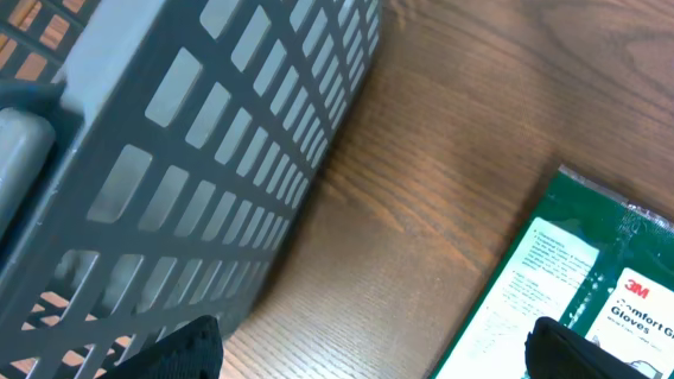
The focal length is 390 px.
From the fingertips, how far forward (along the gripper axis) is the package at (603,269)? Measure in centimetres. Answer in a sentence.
The axial distance from the jaws to the package at (603,269) is 15.9 centimetres.
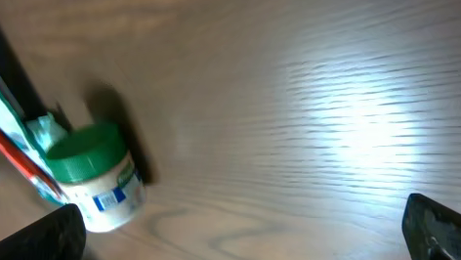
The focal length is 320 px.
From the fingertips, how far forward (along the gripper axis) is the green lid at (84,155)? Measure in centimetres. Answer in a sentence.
The axial distance from the jaws to the green lid at (84,155) is 14.7 centimetres.
